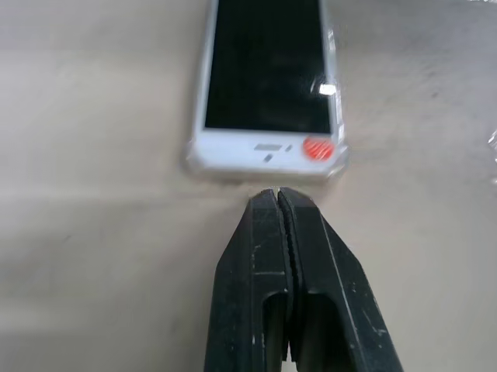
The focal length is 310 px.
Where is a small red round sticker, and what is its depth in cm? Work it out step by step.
Pixel: (318, 149)
Opposite edges: (304, 149), (333, 149)
Span in pixels = 333 − 304 = 29 px
Actual span ≈ 1.2 cm
Depth = focal length × actual span / span in pixels = 310 × 1.2 / 29 = 12.8 cm
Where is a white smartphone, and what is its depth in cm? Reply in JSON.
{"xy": [259, 132], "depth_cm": 12.4}
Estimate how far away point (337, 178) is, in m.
0.118
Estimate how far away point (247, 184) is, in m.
0.115
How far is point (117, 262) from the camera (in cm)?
9.9
